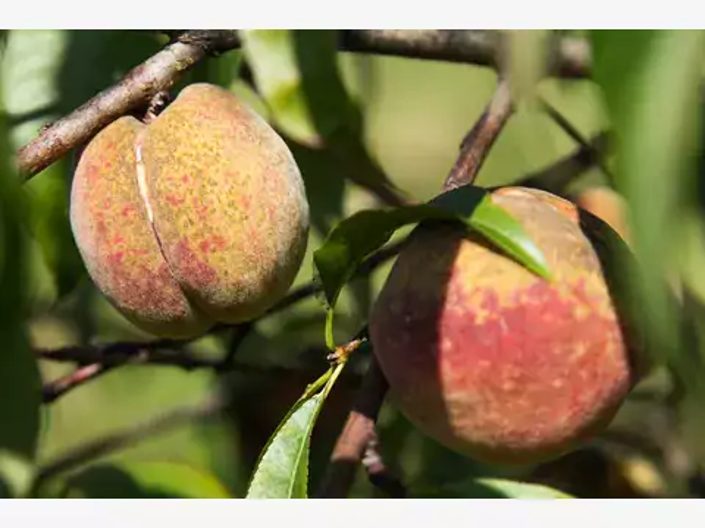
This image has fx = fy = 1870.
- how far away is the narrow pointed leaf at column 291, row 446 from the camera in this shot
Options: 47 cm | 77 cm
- 47 cm
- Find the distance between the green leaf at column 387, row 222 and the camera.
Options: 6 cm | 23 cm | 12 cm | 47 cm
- 47 cm
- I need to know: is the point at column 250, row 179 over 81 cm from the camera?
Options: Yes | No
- No
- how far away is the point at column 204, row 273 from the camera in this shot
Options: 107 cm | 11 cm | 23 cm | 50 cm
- 50 cm
